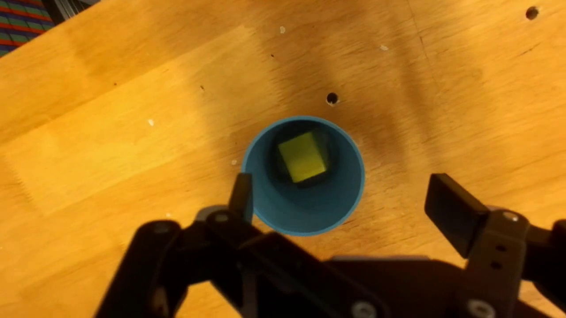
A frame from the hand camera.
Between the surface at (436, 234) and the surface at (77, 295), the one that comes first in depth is the surface at (436, 234).
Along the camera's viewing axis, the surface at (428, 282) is 8.7 centimetres out.
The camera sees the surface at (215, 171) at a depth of 30.7 centimetres.
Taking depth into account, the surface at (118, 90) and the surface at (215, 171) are 11.7 centimetres apart.
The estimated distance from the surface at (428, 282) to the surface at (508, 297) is 1.9 centimetres.
